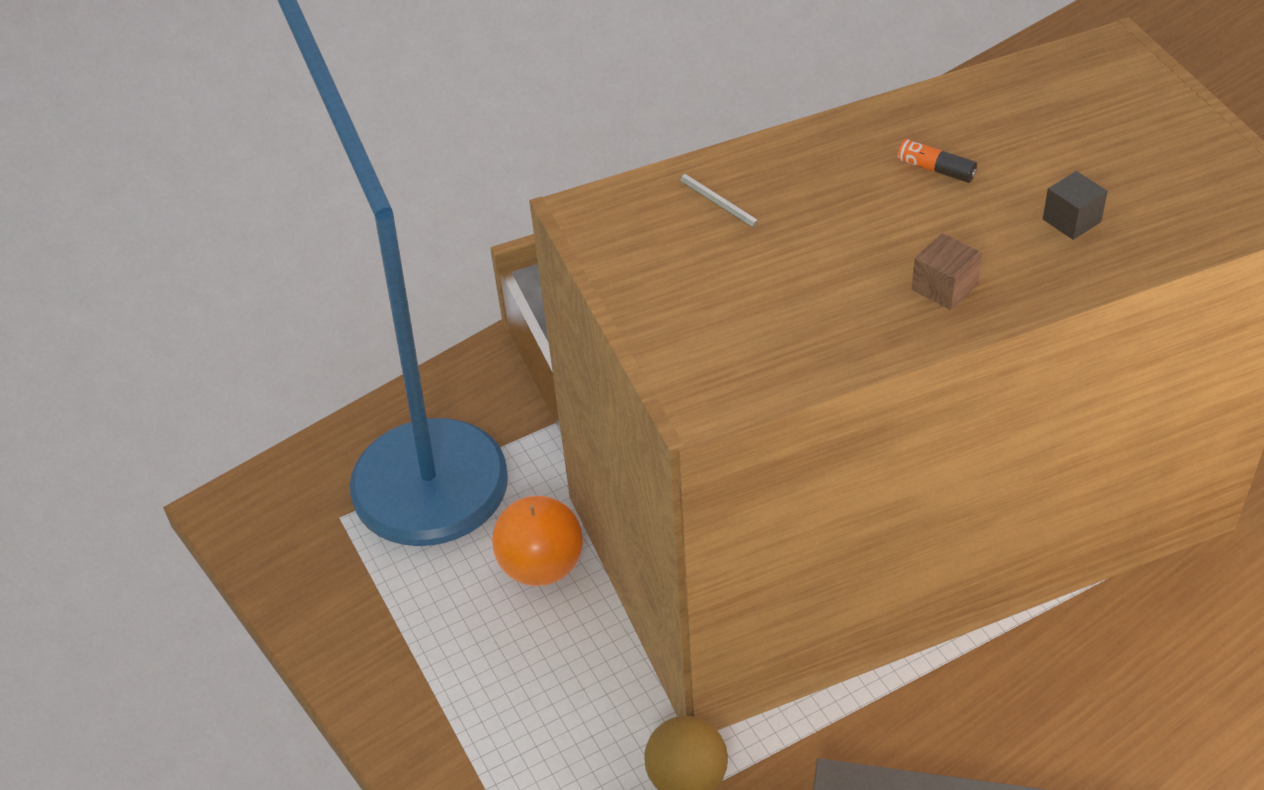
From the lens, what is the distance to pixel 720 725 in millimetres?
1141

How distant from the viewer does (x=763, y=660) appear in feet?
3.62

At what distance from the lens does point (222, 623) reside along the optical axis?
233.3 cm

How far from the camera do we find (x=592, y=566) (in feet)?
4.09

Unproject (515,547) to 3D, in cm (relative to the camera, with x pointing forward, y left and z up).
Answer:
(119.7, 8.5, -11.2)

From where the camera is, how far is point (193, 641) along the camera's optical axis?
2.31 metres

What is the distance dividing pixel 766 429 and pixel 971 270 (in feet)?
0.53

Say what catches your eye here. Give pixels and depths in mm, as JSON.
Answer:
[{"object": "battery", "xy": [937, 160], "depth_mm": 1051}]

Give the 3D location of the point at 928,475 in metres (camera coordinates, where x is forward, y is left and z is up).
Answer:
(1.025, -0.187, -0.051)

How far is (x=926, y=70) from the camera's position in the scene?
10.198 ft

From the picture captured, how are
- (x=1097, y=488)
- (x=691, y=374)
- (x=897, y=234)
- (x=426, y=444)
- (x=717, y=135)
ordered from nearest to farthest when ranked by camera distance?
1. (x=691, y=374)
2. (x=897, y=234)
3. (x=1097, y=488)
4. (x=426, y=444)
5. (x=717, y=135)

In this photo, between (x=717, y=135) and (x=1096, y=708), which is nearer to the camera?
(x=1096, y=708)

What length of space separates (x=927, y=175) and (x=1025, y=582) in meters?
0.31

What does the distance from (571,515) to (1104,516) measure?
0.39m

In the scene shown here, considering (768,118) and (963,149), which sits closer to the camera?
(963,149)

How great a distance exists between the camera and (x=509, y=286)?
1.34 metres

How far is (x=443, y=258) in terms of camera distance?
2.83m

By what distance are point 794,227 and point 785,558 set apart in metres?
0.21
